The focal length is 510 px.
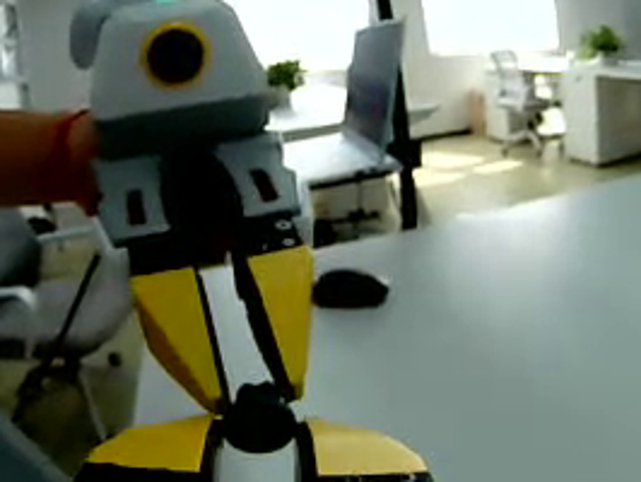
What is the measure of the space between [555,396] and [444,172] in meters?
3.793

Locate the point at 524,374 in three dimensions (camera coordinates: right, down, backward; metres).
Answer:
(0.202, 0.134, -0.467)

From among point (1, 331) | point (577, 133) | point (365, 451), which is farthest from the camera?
point (577, 133)

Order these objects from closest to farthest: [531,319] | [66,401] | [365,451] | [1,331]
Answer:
[365,451] < [531,319] < [1,331] < [66,401]

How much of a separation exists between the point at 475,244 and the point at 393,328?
0.266 meters

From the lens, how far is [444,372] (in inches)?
19.46

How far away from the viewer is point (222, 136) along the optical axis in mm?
224

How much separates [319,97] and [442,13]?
2174 mm

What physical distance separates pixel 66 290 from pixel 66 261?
136.9 cm

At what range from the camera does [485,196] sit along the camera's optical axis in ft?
11.132

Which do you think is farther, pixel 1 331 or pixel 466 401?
pixel 1 331

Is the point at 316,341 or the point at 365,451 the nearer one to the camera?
the point at 365,451

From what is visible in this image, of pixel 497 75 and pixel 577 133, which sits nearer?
pixel 577 133

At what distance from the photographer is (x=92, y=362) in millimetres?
1791

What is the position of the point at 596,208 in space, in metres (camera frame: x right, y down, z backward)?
(0.505, -0.044, -0.837)

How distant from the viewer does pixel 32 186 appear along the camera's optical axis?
0.303m

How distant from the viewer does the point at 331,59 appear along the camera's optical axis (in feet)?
14.048

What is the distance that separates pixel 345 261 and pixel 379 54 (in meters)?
0.425

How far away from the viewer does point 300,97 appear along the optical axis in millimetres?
3410

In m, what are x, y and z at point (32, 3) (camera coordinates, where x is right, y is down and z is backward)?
(-2.432, -2.003, -3.516)

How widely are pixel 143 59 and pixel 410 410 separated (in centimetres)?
37.7

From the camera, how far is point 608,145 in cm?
357.6

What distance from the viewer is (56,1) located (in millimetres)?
3569
